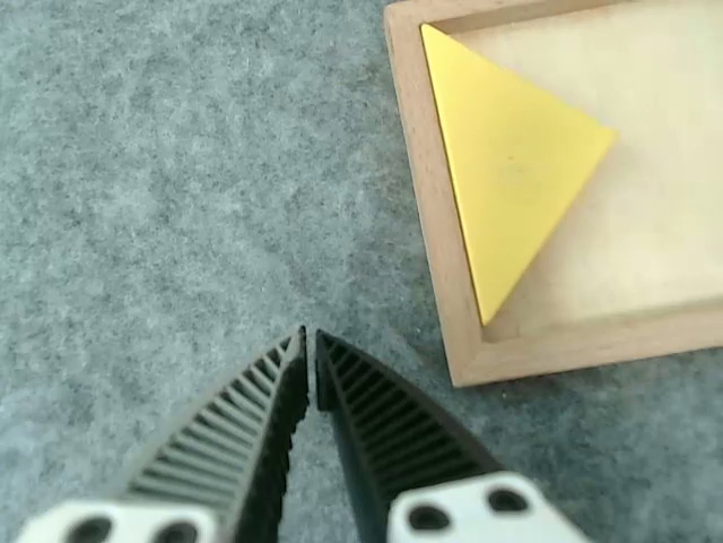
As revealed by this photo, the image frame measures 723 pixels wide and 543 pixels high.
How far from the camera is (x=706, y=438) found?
0.124 m

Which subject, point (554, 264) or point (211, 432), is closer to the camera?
point (211, 432)

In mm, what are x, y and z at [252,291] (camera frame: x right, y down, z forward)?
(-30, 5, 144)

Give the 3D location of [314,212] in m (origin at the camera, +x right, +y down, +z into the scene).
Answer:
(-0.013, -0.018, 0.147)

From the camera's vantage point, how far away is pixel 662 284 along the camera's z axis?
0.435 ft

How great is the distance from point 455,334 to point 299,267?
47mm

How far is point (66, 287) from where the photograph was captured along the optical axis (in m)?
0.150

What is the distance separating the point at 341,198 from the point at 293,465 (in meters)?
0.074

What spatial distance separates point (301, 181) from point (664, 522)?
5.03 inches

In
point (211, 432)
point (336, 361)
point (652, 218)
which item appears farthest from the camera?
point (652, 218)

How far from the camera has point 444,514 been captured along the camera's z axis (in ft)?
0.230

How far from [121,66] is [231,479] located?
0.142 m

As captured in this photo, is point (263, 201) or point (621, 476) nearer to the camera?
point (621, 476)

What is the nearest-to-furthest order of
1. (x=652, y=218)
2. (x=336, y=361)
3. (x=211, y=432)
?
(x=211, y=432), (x=336, y=361), (x=652, y=218)

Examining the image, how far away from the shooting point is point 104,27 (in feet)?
0.554

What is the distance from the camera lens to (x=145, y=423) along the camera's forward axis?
5.47 inches

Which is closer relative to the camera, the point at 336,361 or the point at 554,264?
the point at 336,361

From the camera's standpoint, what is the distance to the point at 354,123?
0.152 m

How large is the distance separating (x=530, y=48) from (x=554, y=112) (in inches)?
1.02

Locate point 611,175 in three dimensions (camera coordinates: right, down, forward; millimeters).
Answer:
(68, -27, 139)

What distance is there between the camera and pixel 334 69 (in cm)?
15.6

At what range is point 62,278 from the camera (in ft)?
0.496

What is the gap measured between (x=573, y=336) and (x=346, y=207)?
0.228 feet
